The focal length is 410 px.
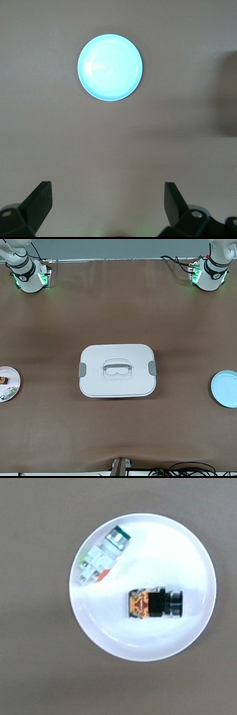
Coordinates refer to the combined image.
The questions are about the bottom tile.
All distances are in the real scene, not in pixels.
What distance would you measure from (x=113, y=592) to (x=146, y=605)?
0.054 metres

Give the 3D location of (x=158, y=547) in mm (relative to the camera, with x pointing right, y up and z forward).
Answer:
(51, 60, 513)

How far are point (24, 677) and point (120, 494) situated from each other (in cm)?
27.7

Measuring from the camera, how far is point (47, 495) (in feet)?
1.744

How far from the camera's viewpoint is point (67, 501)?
0.529 meters

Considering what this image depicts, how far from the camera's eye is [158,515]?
0.513 metres

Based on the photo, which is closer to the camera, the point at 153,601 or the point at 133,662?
the point at 153,601

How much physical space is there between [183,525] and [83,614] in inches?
6.63

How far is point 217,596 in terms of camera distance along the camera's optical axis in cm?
51.3

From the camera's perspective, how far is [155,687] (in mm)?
537

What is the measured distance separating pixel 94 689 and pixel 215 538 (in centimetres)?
25.7

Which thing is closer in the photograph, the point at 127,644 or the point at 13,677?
the point at 127,644

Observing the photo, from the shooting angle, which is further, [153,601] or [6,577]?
[6,577]

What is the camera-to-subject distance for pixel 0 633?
1.845 ft

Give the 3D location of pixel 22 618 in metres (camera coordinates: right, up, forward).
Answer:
(-0.127, -0.031, 0.555)

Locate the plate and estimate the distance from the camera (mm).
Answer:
(186, 631), 516 mm

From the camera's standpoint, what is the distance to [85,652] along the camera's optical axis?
54.7 cm

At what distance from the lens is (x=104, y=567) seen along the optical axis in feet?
1.618
